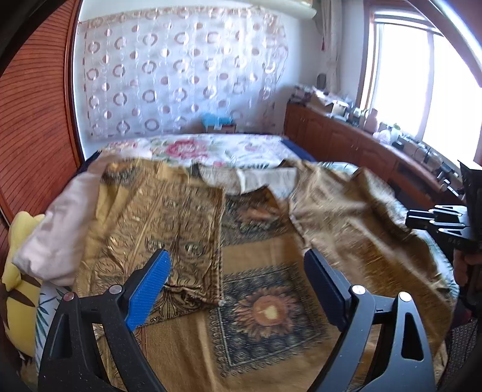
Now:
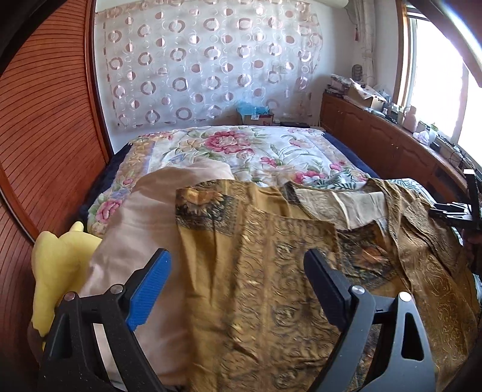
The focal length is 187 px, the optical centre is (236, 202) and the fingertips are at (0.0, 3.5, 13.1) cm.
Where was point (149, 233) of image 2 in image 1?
[85, 193]
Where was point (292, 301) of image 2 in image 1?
[165, 238]
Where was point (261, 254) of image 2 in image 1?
[149, 203]
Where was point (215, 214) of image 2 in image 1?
[123, 177]
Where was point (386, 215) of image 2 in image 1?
[293, 186]
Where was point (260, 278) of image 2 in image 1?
[144, 217]
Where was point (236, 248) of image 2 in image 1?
[130, 196]
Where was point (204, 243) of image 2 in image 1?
[111, 192]
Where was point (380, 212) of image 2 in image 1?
[286, 184]
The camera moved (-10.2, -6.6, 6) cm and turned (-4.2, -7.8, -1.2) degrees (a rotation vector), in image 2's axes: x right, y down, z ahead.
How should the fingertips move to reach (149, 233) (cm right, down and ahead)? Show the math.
In image 1: (85, 193)
Lens distortion: too large to triangulate
Estimated depth ≈ 16.9 cm
Right of the camera ≈ -8.6 cm
Down from the camera ≈ 3.1 cm
Offset = (right, down, depth) − fingertips = (-8.6, 3.1, 16.9) − (0.0, 3.5, 13.1) = (-8.6, -0.4, 3.8) cm
Is that point where the fingertips would close? no
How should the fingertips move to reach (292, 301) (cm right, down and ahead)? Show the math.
In image 1: (165, 238)
Lens distortion: too large to triangulate
Estimated depth ≈ 14.3 cm
Right of the camera ≈ 4.9 cm
Down from the camera ≈ 8.8 cm
Offset = (right, down, depth) − fingertips = (4.9, 8.8, 14.3) − (0.0, 3.5, 13.1) = (4.9, 5.3, 1.2) cm
Is that point where the fingertips would close? no
